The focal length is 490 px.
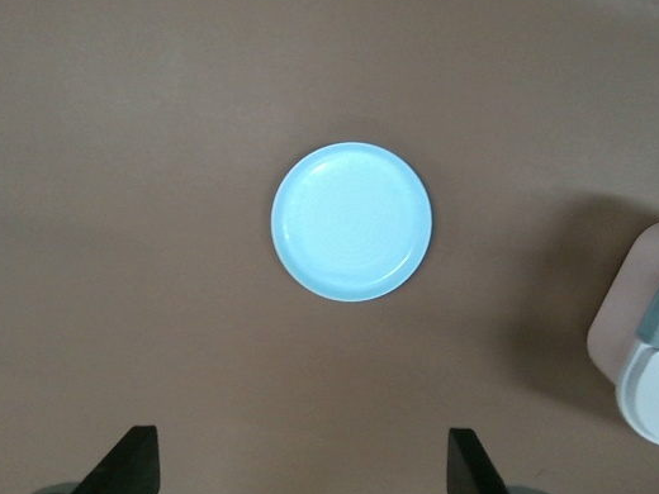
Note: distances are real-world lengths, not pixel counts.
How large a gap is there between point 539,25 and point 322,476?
61.3 cm

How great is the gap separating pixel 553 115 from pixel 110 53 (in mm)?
516

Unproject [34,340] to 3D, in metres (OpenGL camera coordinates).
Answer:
(-0.392, -0.124, -0.646)

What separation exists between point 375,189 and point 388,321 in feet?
0.537

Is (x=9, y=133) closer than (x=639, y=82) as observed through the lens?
No

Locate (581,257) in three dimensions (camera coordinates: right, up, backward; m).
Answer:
(0.300, -0.013, -0.580)

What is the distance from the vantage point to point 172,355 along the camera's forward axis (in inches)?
25.03

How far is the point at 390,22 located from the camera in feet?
1.829

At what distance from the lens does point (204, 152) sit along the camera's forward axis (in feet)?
1.946

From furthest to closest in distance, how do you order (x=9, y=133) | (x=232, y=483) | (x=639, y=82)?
(x=232, y=483) > (x=9, y=133) > (x=639, y=82)

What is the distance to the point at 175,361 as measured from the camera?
0.637 m

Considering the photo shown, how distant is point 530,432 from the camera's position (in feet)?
2.025

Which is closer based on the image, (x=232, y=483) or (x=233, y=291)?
(x=233, y=291)

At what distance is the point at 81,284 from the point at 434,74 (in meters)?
0.505

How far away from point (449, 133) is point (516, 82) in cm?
9.1

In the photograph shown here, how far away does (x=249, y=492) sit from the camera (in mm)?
659

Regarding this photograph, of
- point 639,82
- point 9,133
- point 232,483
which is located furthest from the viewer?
point 232,483

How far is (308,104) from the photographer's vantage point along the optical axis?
0.577m

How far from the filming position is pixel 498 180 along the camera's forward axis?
1.884 feet

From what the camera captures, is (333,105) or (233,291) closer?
(333,105)

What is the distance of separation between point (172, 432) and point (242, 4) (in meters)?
0.544

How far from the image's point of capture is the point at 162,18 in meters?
0.574

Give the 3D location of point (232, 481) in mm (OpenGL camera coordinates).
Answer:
(-133, -323, -658)
